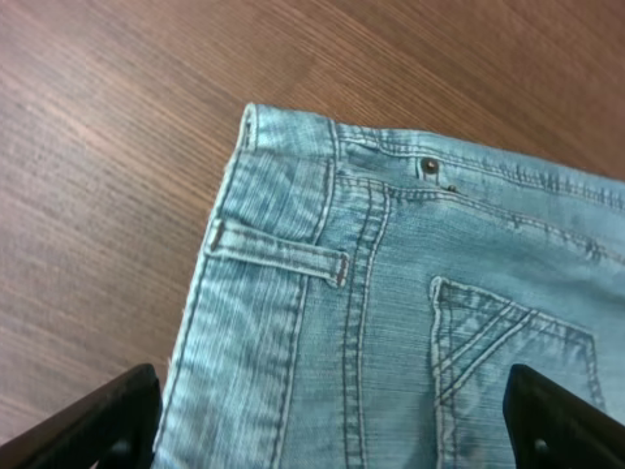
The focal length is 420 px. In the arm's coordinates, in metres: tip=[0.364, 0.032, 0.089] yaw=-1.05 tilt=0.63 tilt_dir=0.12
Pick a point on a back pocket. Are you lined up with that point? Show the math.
Back pocket: at (494, 334)
Where the gripper would land if lowered vertically: (272, 335)
Offset right in the picture ≈ 0.098 m
Offset up in the picture ≈ 0.002 m
Picture right, in the arm's axes = (cos(yaw), sin(yaw)) = (cos(-1.05), sin(-1.05)) = (0.498, -0.867)
Picture up, in the arm's axes = (-sin(yaw), cos(yaw)) = (0.867, 0.498)
Move = offset right * picture right + offset up * picture up = 0.098 * (0.498, -0.867) + 0.002 * (0.867, 0.498) = (0.051, -0.084) m
Goal = tip + move = (0.364, 0.032) + (0.051, -0.084) = (0.415, -0.052) m
Distance to move = sqrt(0.051^2 + (-0.084)^2) = 0.098 m
Lined up (within 0.02 m)? 0.098 >= 0.02, so no
